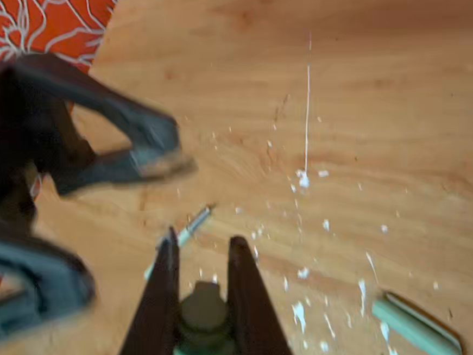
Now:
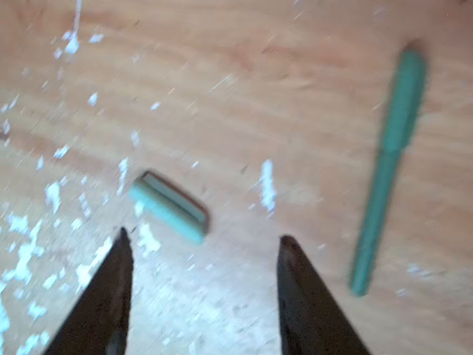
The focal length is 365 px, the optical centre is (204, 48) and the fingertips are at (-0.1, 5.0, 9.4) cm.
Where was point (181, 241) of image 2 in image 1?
out of view
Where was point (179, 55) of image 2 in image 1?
[399, 181]
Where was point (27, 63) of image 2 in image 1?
[269, 197]
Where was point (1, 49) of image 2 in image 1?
[249, 188]
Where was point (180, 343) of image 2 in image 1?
out of view
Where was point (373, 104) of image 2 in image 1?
out of view
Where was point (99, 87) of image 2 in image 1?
[330, 214]
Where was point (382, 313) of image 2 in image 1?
out of view
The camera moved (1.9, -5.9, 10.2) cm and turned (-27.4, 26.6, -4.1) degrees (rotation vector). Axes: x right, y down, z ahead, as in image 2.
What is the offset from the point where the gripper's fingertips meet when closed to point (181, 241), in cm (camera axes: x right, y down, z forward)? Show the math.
In image 1: out of view, so can't triangulate
Depth ≈ 24.6 cm
Right of the camera ≈ -1.5 cm
Down from the camera ≈ 12.2 cm
From the fingertips = (right, down, depth) − fingertips = (-1.5, 12.2, 24.6) − (-0.1, 5.0, 9.4) = (-1.4, 7.2, 15.2) cm
Between the fingers? no
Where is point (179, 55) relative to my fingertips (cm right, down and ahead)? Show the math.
In image 1: (399, 181)
Lens distortion: small, but non-square pixels can throw off triangulation
Depth ≈ 26.1 cm
Right of the camera = (x − centre x) × depth / focal length = (179 − 204) × 26.1 / 365 = -1.8 cm
Down from the camera = (y − centre y) × depth / focal length = (55 − 48) × 26.1 / 365 = 0.5 cm
From the fingertips = (right, down, depth) − fingertips = (-1.8, 0.5, 26.1) − (-0.1, 5.0, 9.4) = (-1.7, -4.5, 16.7) cm
Between the fingers? no
